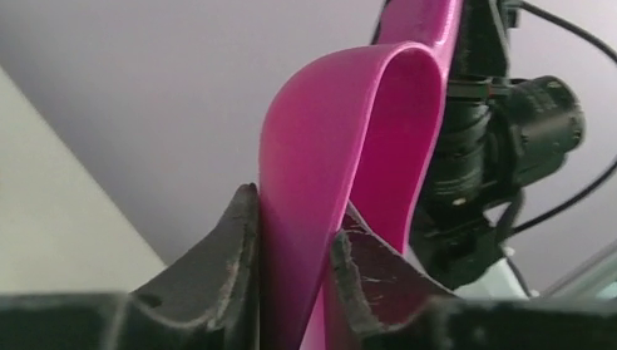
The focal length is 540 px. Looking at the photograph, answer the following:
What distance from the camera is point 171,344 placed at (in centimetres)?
4.5

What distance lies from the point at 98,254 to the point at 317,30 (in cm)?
39.8

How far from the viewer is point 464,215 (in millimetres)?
368

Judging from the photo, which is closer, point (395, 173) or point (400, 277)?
point (400, 277)

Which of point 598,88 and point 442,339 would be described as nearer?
point 442,339

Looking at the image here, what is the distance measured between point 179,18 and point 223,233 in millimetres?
688

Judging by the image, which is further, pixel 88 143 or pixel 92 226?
pixel 88 143

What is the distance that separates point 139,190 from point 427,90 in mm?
691

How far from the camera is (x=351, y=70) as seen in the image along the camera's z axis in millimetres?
131

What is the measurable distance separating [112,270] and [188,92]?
0.867ft

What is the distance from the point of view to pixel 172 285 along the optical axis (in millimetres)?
83

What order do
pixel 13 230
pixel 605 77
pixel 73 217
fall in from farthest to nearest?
pixel 605 77
pixel 73 217
pixel 13 230

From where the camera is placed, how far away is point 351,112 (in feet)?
0.397

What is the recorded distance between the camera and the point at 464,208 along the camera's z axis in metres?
0.364

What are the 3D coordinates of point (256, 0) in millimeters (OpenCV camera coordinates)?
(-72, -239, 722)

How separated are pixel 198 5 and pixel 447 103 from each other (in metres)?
0.530

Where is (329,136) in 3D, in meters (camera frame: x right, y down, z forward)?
(0.005, -0.009, 0.122)

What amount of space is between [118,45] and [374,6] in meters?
0.364

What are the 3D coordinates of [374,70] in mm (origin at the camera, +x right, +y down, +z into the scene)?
(15, -25, 126)

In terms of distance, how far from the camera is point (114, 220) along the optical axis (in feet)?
2.324

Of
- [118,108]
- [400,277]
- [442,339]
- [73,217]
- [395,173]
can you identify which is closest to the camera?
[442,339]

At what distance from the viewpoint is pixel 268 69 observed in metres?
0.739

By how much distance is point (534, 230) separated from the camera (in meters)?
0.743
